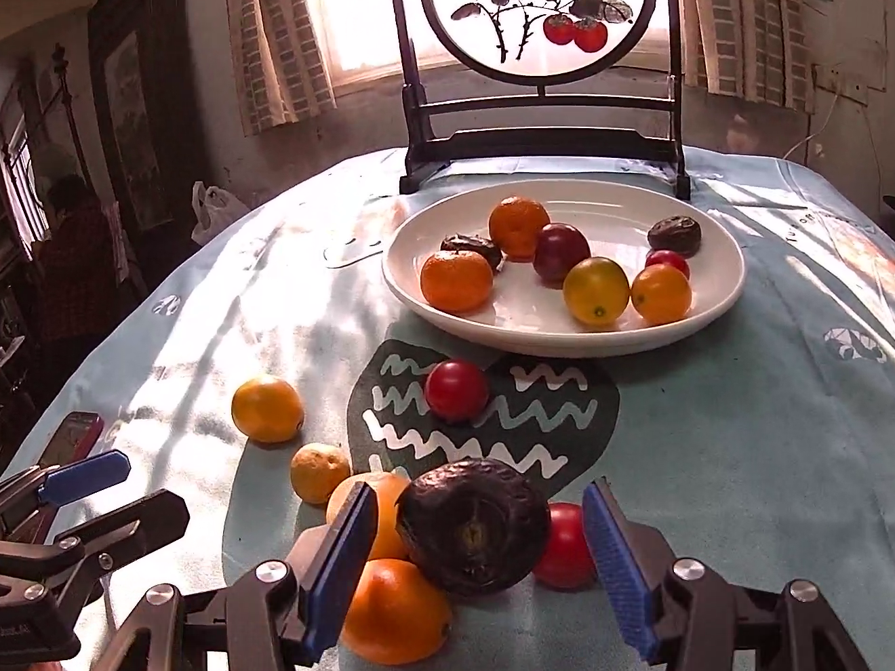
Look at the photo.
### Which would a tape measure from the camera show a bigger reading for, the red fruit at 455,390 or the red tomato at 565,547?
the red fruit

### If a point cloud filter discards everything beyond a cutoff distance, which of the red tomato at 565,547 or the red fruit at 455,390 could survive while the other is cut?
the red tomato

